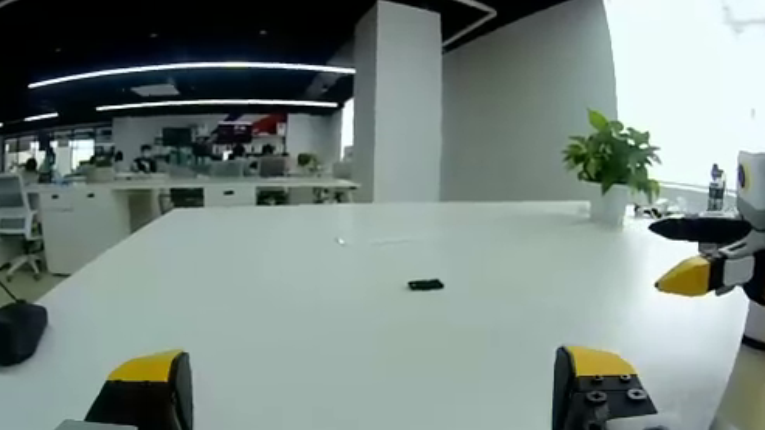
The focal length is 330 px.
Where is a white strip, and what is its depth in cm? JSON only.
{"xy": [200, 64], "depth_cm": 424.0}
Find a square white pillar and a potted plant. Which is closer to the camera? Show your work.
Square white pillar: at (398, 38), depth ≈ 294.6 cm
Potted plant: at (612, 157), depth ≈ 82.1 cm
Comparison: 82.1 < 294.6
Answer: potted plant
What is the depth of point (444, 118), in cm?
407.7
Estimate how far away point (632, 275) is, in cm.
37.6
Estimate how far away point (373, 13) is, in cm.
295.5
